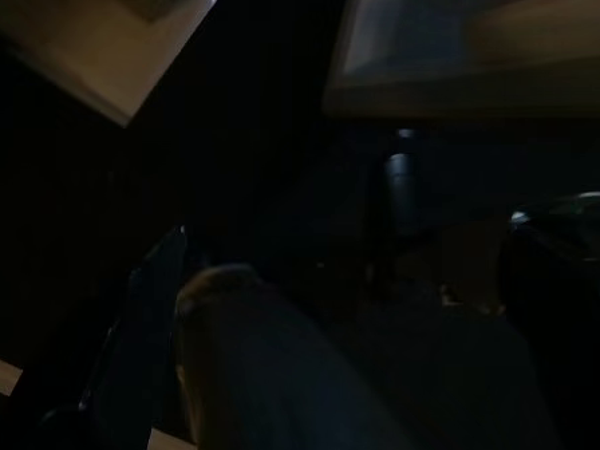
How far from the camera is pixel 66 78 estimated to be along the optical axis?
479 mm

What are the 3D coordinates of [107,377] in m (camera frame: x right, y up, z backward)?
(-0.025, -0.020, -0.073)

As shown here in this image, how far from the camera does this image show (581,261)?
85 millimetres

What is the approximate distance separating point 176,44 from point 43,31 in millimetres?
114

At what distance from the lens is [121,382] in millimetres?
77

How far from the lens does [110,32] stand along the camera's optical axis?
48.1 centimetres

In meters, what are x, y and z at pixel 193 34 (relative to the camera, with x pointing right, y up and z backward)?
(-0.102, 0.184, -0.513)

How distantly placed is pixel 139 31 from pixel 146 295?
457 mm

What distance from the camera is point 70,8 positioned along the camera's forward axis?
18.36 inches

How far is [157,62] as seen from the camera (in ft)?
1.652

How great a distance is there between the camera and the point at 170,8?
1.641 ft

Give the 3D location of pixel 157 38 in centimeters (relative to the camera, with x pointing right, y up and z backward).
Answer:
(-13.3, 17.5, -49.9)

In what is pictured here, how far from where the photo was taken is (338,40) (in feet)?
1.765

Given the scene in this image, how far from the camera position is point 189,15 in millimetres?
506
